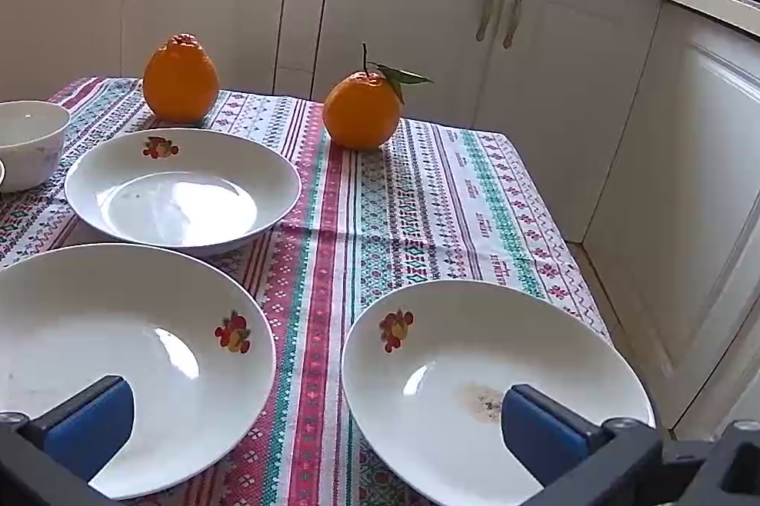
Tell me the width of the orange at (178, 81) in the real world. 0.080 m
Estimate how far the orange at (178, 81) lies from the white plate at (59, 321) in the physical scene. 0.327 m
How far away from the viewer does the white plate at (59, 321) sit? 0.314 m
